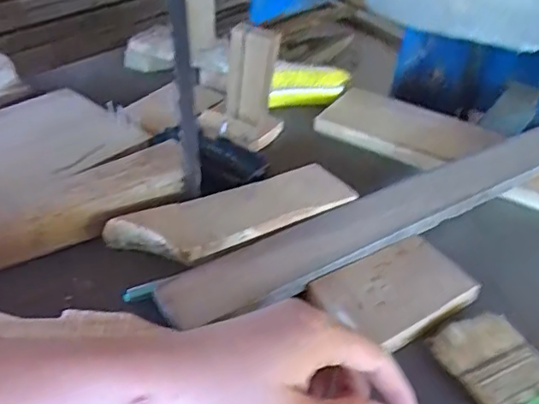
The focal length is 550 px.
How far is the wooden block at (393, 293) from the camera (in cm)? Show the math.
Edges: (307, 299), (480, 285)
Actual span: about 13.1 cm
Span in pixels = sqrt((480 - 307)^2 + (299 - 285)^2) = 174 px
Depth = focal length * actual span / span in pixels = 550 * 13.1 / 174 = 41.4 cm
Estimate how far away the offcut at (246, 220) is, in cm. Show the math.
Edges: (109, 247), (345, 182)
Actual span: about 19.9 cm
Span in pixels = sqrt((345 - 109)^2 + (247 - 182)^2) = 245 px
Depth = focal length * actual span / span in pixels = 550 * 19.9 / 245 = 44.7 cm
